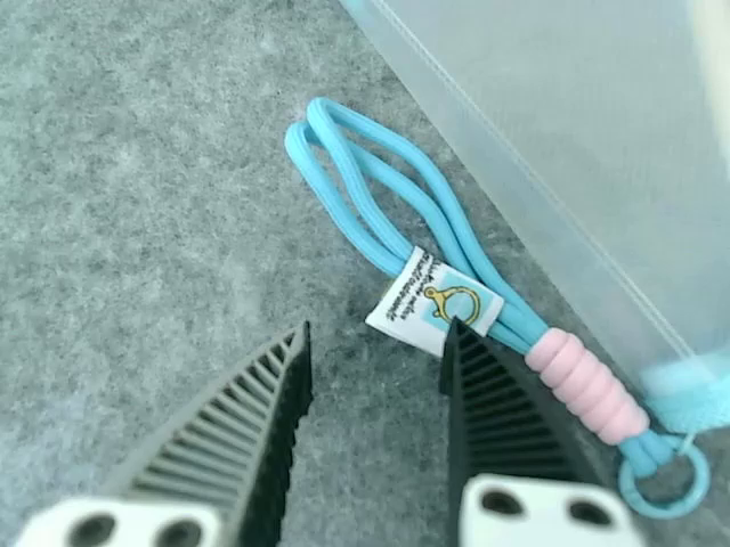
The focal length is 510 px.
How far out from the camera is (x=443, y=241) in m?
0.155

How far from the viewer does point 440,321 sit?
0.478ft

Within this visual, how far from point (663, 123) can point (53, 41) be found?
215 mm

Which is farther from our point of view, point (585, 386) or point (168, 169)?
point (168, 169)

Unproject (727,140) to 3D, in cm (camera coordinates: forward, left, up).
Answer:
(16.1, -11.4, 4.2)

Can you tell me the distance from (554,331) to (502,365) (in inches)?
1.52

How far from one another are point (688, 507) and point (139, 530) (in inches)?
5.26

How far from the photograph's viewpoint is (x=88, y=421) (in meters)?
0.150

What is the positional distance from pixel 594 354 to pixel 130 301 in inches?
5.47

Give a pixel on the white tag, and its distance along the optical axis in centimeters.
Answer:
(434, 303), 14.7 centimeters

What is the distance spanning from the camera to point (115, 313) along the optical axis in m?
0.159

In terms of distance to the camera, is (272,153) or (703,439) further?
(272,153)

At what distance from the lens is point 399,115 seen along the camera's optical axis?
0.172 m

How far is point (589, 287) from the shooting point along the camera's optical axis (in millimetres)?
152

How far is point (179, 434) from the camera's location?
9.3 centimetres

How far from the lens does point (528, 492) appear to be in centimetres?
7.7

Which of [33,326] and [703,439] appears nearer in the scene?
[703,439]

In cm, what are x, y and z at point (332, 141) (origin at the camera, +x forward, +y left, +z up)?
(15.4, 0.9, 4.0)
